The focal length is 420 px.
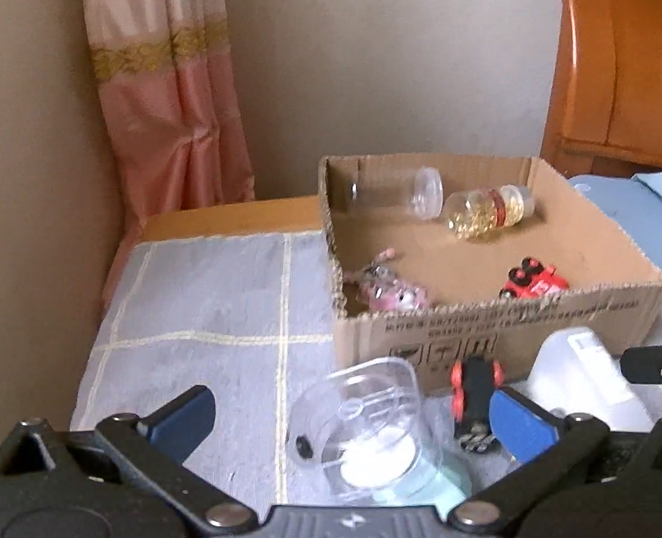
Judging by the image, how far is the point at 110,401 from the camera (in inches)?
10.48

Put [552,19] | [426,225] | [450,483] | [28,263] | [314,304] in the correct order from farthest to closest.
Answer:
[552,19] > [28,263] > [426,225] > [314,304] > [450,483]

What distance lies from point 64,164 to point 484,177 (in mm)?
594

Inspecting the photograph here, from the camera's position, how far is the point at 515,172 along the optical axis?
17.70 inches

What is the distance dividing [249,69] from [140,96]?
0.364m

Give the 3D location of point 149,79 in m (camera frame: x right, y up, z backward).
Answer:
(-0.280, 0.291, -0.562)

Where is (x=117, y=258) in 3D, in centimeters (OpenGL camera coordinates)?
(-39.3, 2.2, -71.2)

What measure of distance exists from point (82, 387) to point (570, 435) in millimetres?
326

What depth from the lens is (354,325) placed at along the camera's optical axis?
0.742 ft

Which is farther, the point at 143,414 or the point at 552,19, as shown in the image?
the point at 552,19

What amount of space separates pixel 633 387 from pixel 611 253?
0.122 m

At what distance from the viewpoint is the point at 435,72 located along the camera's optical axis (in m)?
0.889

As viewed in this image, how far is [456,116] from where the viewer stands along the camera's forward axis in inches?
37.53

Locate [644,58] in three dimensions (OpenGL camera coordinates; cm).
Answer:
(68.4, 48.2, -66.4)

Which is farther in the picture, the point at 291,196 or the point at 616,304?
the point at 291,196

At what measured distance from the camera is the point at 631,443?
0.072 meters

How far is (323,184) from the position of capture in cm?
36.9

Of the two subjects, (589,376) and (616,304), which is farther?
(616,304)

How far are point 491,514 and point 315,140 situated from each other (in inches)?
39.24

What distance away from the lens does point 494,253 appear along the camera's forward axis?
384 millimetres

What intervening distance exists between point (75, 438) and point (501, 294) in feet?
0.983

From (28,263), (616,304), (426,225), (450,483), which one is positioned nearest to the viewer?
(450,483)

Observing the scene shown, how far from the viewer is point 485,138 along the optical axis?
98.4cm
